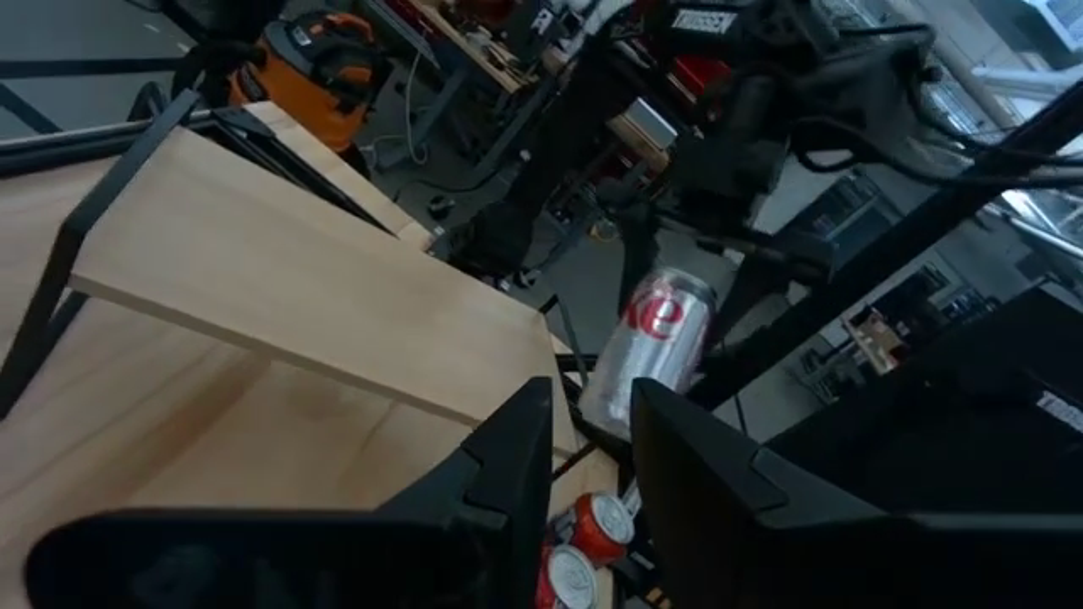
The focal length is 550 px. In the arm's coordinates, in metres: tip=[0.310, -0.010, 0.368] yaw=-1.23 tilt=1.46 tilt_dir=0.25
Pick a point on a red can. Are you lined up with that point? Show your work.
Red can: pixel (596, 526)
Where the gripper would land if it went straight down: below the image
Gap right in the image ~ 0.247 m
Gap up in the image ~ 0.260 m
Image right, in the arm's axes = (cos(yaw), sin(yaw)) = (cos(-1.23), sin(-1.23)) = (0.334, -0.942)
Image up, in the arm's axes = (-sin(yaw), cos(yaw)) = (0.942, 0.334)
Move = gap right * image right + gap up * image up = 0.247 * (0.334, -0.942) + 0.260 * (0.942, 0.334) = (0.327, -0.146) m
New position = tip + move = (0.310, -0.010) + (0.327, -0.146) = (0.637, -0.156) m
Distance to move = sqrt(0.327**2 + (-0.146)**2) = 0.358 m
Lined up (within 0.02 m)? 0.358 >= 0.02, so no
